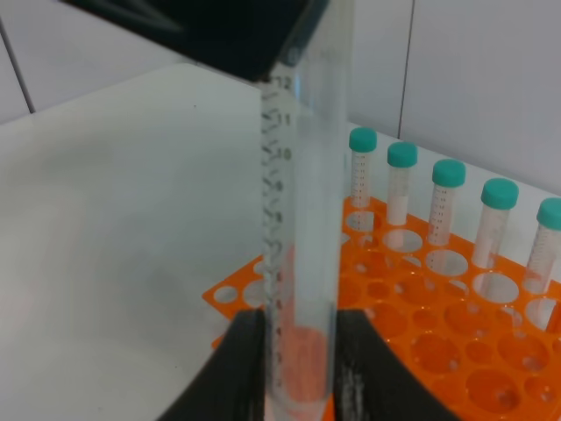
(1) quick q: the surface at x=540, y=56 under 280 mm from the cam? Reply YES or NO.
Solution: NO
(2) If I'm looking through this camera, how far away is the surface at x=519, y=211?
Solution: 498 mm
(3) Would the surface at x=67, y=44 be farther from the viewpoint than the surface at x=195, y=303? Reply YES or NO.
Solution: YES
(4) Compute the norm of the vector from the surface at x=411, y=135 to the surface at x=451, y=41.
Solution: 118 mm
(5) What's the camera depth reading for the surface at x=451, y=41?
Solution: 523 mm
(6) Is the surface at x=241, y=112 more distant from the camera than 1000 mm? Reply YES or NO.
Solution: NO
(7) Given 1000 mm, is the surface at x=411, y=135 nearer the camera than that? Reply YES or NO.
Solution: YES
